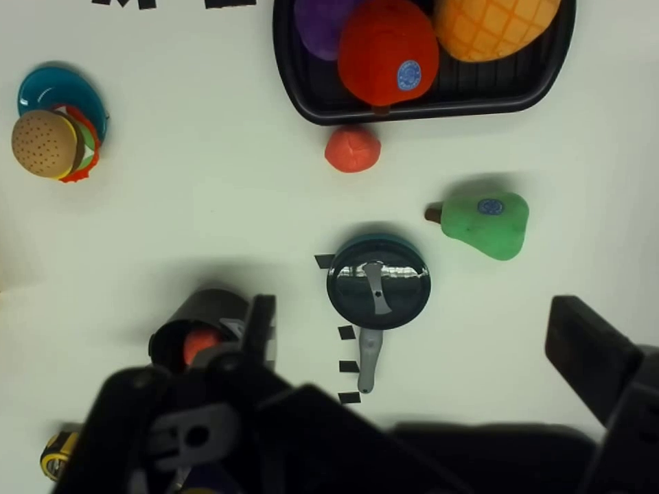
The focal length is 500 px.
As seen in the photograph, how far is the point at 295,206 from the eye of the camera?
55.3cm

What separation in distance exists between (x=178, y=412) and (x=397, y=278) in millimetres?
448

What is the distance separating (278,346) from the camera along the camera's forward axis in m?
0.641

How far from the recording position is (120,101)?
52.3 centimetres

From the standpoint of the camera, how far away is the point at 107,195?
0.569 m

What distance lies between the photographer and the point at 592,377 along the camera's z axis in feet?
0.448

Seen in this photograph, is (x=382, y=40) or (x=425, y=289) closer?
(x=382, y=40)

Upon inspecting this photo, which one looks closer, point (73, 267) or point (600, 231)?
point (600, 231)

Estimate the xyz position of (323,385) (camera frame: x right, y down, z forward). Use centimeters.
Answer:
(-0.8, 18.2, 66.3)

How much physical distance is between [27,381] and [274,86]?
559 mm

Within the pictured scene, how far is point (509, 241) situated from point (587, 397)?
36.4 centimetres

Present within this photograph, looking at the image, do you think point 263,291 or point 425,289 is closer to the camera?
point 425,289

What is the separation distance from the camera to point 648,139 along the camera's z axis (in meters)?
0.492

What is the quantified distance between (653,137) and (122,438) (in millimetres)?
546

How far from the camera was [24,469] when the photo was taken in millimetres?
800

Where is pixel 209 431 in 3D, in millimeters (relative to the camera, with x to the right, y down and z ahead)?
(-28, 42, 114)

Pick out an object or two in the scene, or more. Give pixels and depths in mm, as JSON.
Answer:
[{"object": "black tray", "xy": [488, 85], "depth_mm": 473}, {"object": "pan handle", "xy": [371, 357], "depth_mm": 611}, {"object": "lid", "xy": [380, 285], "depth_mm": 546}, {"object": "green plush pear", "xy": [488, 226], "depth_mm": 480}]

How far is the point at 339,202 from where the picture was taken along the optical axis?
54.5 centimetres
